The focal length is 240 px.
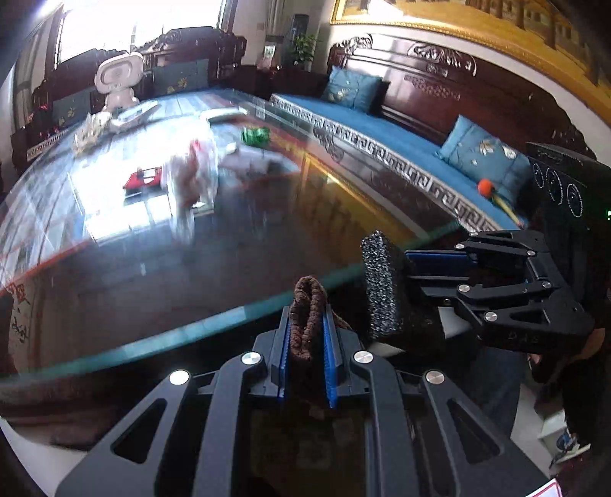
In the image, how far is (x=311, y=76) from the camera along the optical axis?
1.463 meters

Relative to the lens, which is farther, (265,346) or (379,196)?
(379,196)

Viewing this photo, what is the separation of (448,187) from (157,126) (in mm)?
916

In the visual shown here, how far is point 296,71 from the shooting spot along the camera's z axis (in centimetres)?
138.8

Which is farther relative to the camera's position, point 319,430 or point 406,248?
point 319,430

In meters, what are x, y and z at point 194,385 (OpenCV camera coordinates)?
(-0.037, 0.043, 0.062)

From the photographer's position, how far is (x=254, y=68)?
1324 mm

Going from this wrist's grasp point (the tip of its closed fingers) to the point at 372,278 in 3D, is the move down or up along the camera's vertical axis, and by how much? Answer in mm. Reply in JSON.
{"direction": "up", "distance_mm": 23}

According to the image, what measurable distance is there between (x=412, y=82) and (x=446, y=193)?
1.005 meters

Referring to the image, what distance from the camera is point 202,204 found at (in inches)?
9.93

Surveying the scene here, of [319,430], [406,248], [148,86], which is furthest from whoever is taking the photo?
[148,86]

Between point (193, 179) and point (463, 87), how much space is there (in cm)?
144.3

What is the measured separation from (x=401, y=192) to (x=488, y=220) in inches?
18.66

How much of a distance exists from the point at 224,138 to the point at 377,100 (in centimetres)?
141.3

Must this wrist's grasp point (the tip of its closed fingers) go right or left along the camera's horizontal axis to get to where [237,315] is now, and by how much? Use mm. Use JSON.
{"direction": "left", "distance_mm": 51}

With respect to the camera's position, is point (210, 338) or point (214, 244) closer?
point (210, 338)

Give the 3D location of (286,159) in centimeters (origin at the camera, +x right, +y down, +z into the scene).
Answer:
(-3.4, -16.3, 37.5)

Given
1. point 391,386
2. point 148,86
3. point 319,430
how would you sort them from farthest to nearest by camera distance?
1. point 148,86
2. point 319,430
3. point 391,386

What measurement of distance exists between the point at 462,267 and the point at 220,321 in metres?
0.180

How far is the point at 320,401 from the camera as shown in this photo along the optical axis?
9.6 centimetres

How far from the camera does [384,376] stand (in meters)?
0.066

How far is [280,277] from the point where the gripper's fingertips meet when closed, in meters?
0.074

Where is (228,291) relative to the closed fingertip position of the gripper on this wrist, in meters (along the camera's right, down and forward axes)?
(-0.063, -0.006, 0.049)

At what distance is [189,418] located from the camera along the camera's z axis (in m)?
0.051

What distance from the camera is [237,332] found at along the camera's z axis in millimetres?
161

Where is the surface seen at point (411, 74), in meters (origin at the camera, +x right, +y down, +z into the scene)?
(0.677, -1.171, 1.069)

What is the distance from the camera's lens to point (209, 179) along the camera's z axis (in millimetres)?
294
